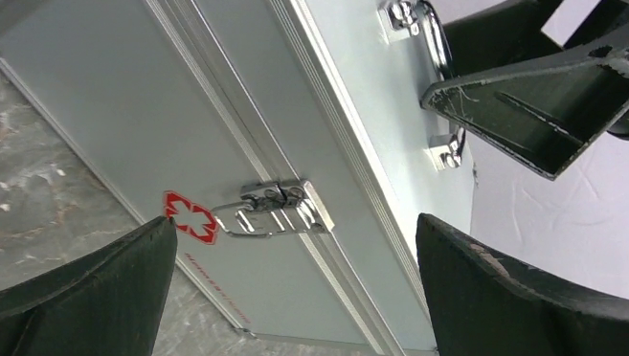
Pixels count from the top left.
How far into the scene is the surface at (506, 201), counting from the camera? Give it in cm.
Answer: ~71.3 centimetres
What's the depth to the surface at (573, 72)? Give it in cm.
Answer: ~20.0 centimetres
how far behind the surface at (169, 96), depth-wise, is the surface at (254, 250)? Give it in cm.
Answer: ~5.4 centimetres
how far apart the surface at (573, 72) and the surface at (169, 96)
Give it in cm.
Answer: ~18.7 centimetres
